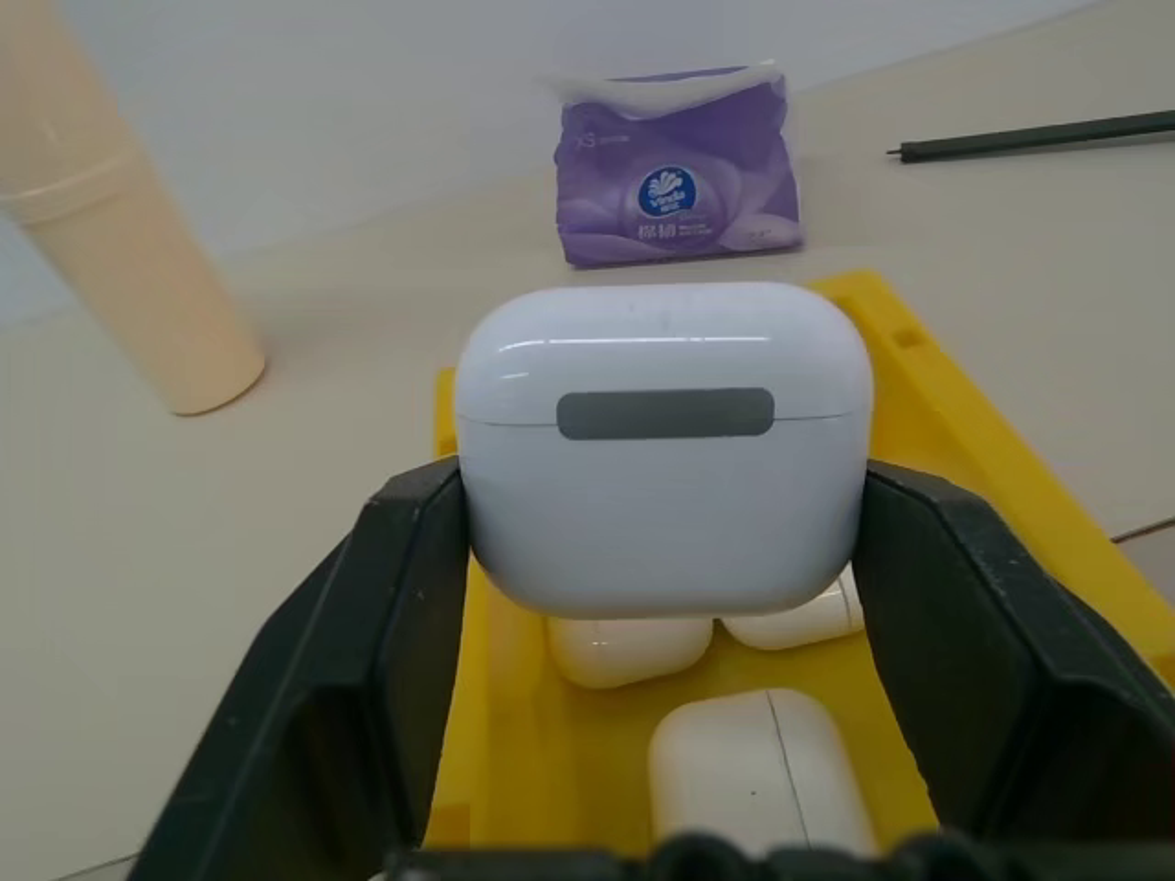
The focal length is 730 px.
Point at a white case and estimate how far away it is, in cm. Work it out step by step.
Position in the image: (663, 439)
Edges: (461, 456), (866, 445)
Size in pixels = √((866 − 461)² + (456 − 445)²) = 405 px
Physical size ≈ 4.9 cm
Depth = focal length × physical size / size in pixels = 730 × 4.9 / 405 = 8.8 cm
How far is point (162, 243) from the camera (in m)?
0.305
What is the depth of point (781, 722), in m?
0.146
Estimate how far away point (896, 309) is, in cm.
17.0
